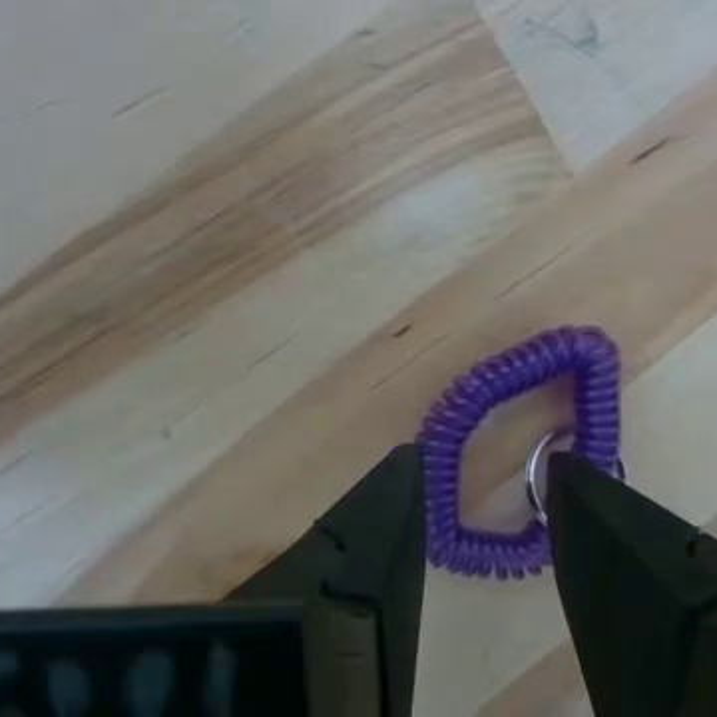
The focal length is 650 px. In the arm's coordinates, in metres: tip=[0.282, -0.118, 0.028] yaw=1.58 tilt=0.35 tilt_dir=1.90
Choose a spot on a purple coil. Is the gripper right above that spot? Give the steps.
Purple coil: pixel (574, 349)
Spot straight below the gripper: (458, 442)
Offset right in the image ~ 0.023 m
Offset up in the image ~ 0.017 m
Image right, in the arm's axes = (cos(yaw), sin(yaw)) = (cos(1.58), sin(1.58)) = (-0.009, 1.000)
Image up, in the arm's axes = (-sin(yaw), cos(yaw)) = (-1.000, -0.009)
Move = offset right * image right + offset up * image up = 0.023 * (-0.009, 1.000) + 0.017 * (-1.000, -0.009) = (-0.017, 0.023) m
Goal = tip + move = (0.282, -0.118) + (-0.017, 0.023) = (0.265, -0.095) m
Length of the move = sqrt((-0.017)**2 + 0.023**2) = 0.029 m
Lined up (within 0.02 m)? 0.029 >= 0.02, so no
